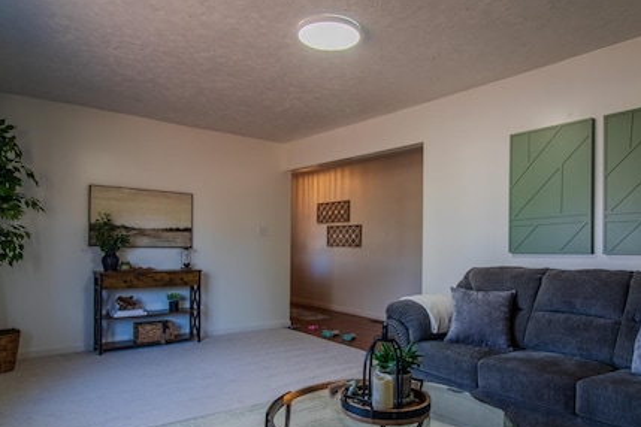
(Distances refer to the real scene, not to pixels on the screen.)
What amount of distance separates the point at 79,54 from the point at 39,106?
1.55 metres

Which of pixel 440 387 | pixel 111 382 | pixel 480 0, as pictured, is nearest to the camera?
pixel 440 387

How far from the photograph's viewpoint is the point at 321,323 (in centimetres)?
655

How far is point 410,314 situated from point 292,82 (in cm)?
215

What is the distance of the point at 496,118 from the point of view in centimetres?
381

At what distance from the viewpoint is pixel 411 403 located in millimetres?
1775

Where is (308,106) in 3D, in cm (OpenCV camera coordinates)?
(-10, -102, 465)

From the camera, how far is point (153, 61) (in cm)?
368

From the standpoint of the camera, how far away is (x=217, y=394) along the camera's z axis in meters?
3.36

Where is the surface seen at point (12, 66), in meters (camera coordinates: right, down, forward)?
(-2.36, -1.12, 3.93)

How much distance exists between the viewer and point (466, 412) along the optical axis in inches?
77.6

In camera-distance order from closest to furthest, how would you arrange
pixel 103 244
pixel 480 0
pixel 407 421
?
1. pixel 407 421
2. pixel 480 0
3. pixel 103 244

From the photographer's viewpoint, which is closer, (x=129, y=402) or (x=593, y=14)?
(x=593, y=14)

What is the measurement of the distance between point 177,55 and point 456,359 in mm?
2831

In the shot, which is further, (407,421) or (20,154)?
(20,154)

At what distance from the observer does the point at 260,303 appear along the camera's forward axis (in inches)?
241

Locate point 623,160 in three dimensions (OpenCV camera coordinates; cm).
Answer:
(201, -35, 297)

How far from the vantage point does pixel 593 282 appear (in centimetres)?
274

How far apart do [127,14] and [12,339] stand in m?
2.91

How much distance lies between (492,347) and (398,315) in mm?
659

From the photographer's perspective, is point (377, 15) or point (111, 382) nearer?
point (377, 15)

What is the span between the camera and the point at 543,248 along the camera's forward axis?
336 centimetres

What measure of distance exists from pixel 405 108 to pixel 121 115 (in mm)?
2980
